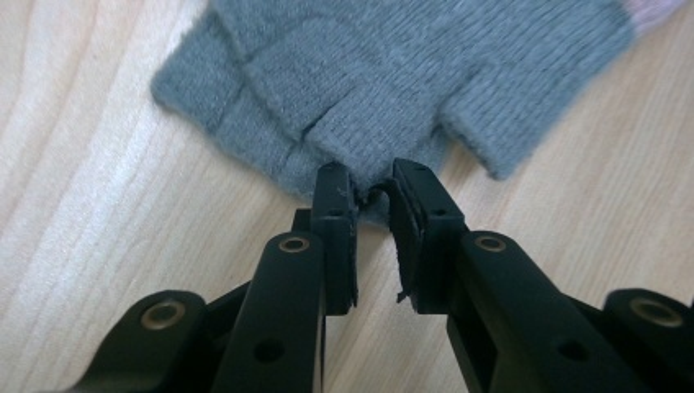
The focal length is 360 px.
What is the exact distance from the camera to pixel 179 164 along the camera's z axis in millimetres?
108

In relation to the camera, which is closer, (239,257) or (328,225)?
(328,225)

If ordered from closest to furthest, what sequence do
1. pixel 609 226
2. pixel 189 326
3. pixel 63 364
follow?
1. pixel 189 326
2. pixel 63 364
3. pixel 609 226

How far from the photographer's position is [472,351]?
0.231ft

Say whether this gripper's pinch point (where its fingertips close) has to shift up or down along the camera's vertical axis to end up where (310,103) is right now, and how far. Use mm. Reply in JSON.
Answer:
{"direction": "up", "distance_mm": 23}

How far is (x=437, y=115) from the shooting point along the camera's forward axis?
4.37 inches

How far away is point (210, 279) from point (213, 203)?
2.3 cm

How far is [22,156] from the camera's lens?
10.2 centimetres

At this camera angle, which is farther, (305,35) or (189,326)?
(305,35)

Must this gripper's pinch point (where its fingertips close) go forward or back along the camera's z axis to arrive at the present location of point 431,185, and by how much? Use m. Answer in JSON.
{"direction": "back", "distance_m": 0.019}

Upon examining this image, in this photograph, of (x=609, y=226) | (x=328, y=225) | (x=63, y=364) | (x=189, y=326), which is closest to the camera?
(x=189, y=326)

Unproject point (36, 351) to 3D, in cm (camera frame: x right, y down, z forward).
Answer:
(-8.9, 4.4, 10.2)

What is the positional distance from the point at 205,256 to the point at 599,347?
0.324ft

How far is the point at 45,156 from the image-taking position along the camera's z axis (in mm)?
103

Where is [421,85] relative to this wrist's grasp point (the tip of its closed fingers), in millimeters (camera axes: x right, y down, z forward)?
(18, -30, 3)

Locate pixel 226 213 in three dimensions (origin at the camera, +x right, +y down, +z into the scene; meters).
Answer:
(-0.037, 0.005, 0.110)

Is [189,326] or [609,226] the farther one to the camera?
[609,226]

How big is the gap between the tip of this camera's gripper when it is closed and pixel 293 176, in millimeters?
21

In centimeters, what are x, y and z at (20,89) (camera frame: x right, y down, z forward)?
(-9.5, -3.1, 10.3)

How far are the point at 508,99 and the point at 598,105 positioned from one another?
1.87 inches

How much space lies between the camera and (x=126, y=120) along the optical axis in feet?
0.349

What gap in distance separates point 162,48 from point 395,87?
0.238 feet

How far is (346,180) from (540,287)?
4.9cm

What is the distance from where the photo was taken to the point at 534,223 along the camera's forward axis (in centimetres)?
12.4

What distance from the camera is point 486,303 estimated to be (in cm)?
6.2

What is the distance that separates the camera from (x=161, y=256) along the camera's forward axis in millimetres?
107

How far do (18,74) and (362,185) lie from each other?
0.105m
